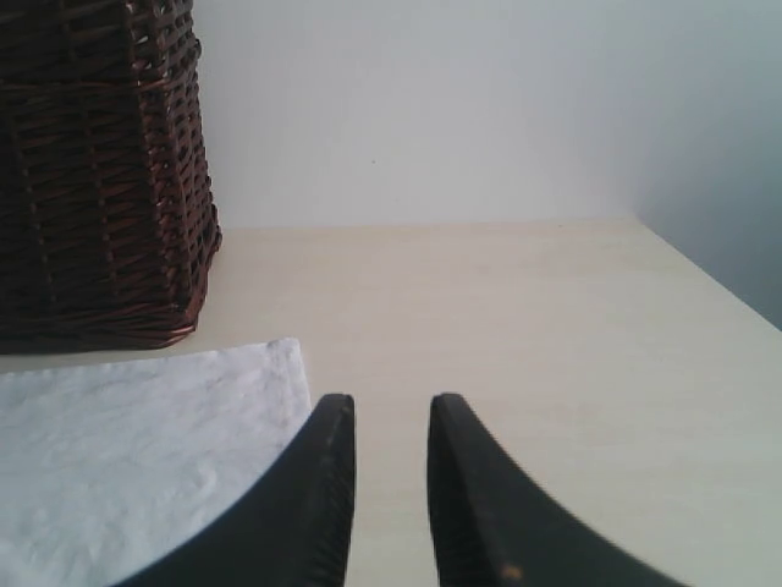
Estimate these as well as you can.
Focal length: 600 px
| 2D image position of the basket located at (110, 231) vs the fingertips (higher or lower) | Higher |
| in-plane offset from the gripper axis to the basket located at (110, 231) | Left 19.3 centimeters, down 5.3 centimeters |
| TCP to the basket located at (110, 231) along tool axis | 31.1 centimeters |
